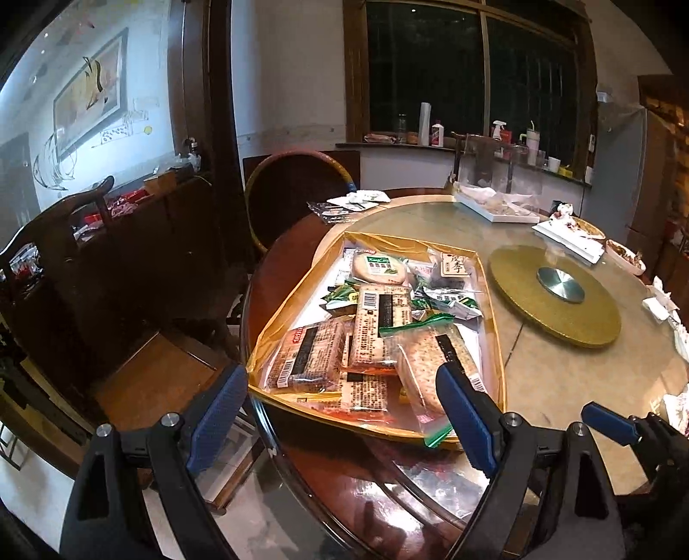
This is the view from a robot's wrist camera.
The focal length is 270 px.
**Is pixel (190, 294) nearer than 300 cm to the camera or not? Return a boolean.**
true

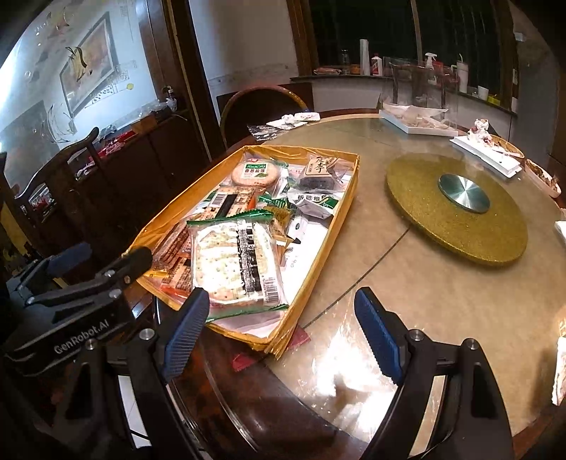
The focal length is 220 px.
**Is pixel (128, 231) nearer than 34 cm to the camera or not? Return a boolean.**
false

